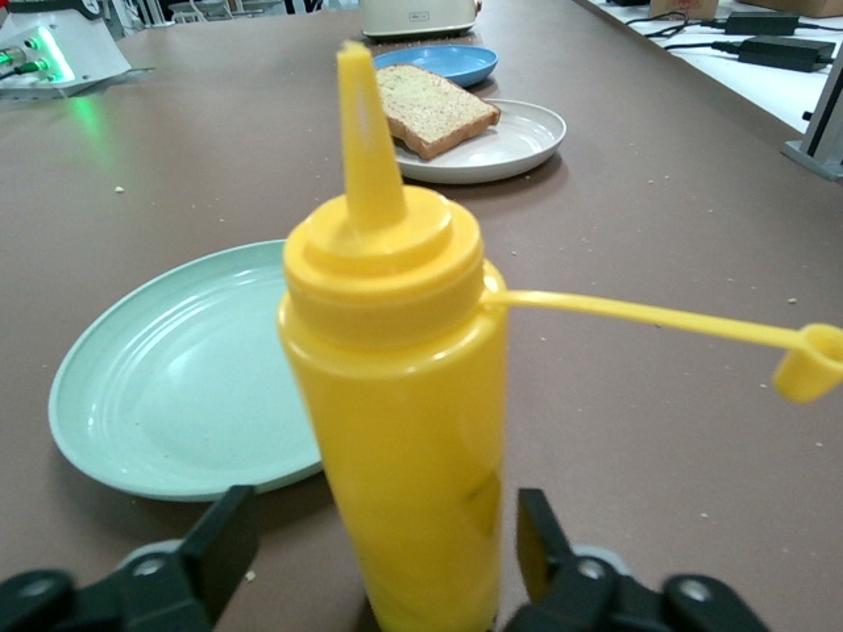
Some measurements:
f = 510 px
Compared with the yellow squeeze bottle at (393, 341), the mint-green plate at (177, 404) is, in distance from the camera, farther.
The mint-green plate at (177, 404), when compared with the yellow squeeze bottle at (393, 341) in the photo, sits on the left.
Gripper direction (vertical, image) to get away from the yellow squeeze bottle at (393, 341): down.
